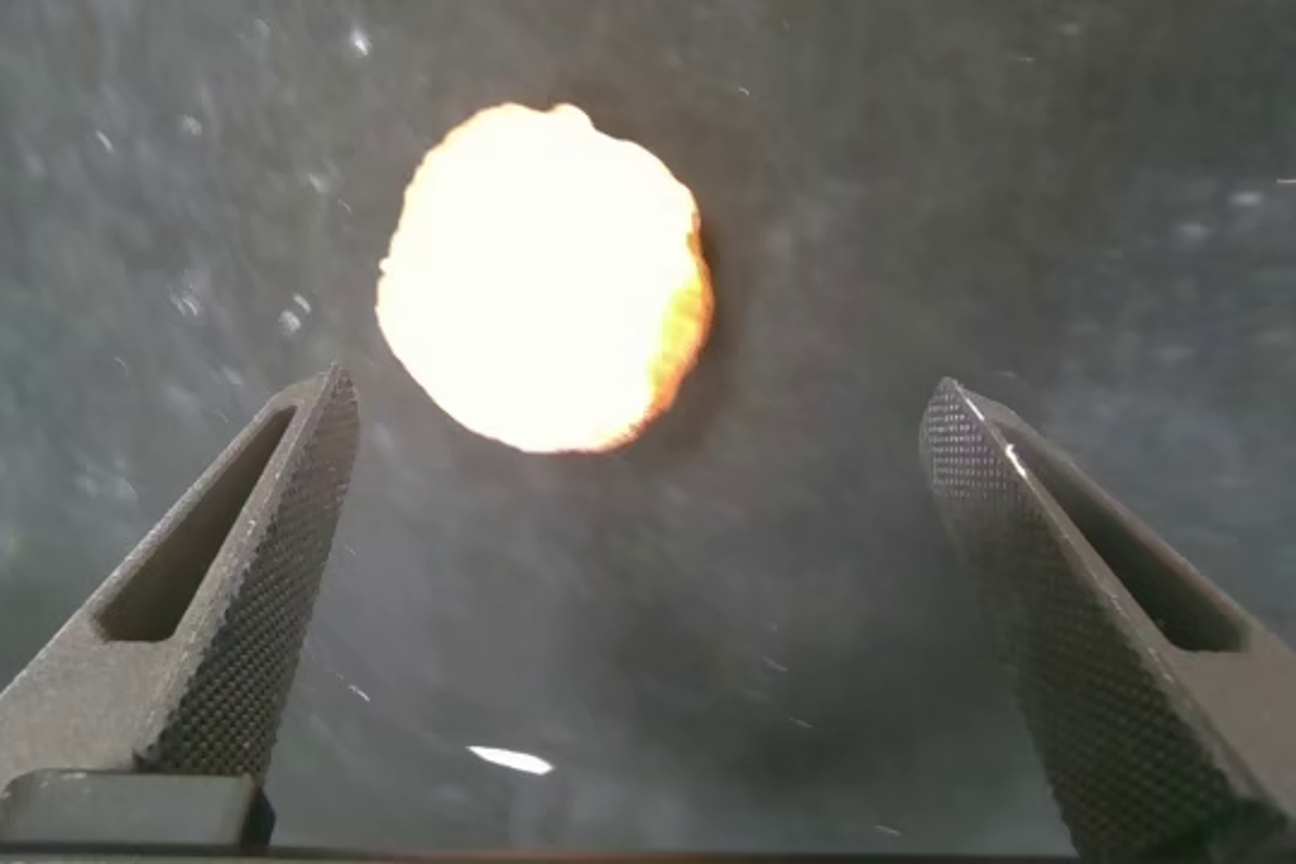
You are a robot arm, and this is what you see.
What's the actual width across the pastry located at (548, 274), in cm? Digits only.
7.4

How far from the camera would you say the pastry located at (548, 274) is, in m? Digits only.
0.159

